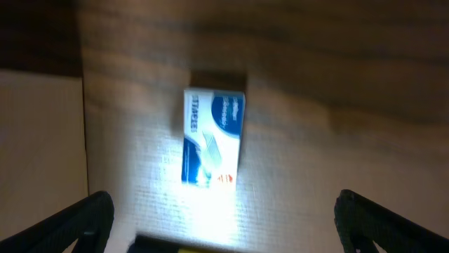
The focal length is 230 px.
I need to line up with the small blue-white box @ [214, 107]. How far sideways in centimetres?
0.4 cm to the left
How deep is the small blue-white box relative to the fingertips, in the gripper's pointing direction in centimetres?
roughly 3.6 cm
